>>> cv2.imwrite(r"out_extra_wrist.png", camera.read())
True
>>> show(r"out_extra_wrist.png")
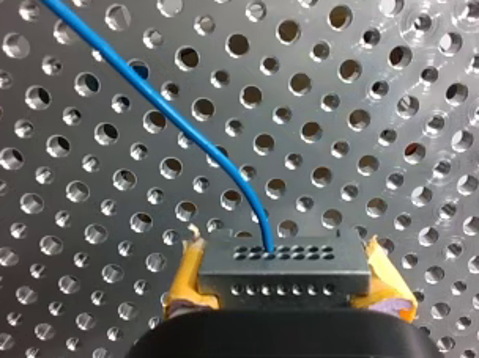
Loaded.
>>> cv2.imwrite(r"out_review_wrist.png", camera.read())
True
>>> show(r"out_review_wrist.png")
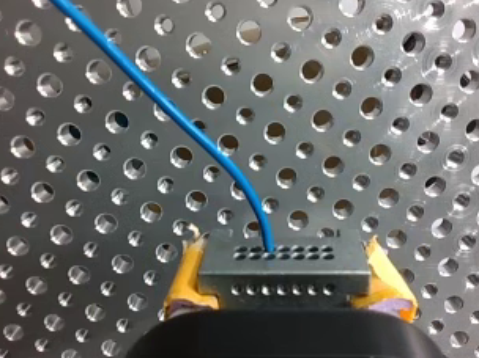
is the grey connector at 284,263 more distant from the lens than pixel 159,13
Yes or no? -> No
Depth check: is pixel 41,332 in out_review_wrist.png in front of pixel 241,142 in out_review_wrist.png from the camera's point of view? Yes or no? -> No
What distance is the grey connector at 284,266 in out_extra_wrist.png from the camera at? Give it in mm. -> 121 millimetres
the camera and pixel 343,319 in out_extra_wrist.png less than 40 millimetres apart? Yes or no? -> No
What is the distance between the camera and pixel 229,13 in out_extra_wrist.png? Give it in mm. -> 181 millimetres
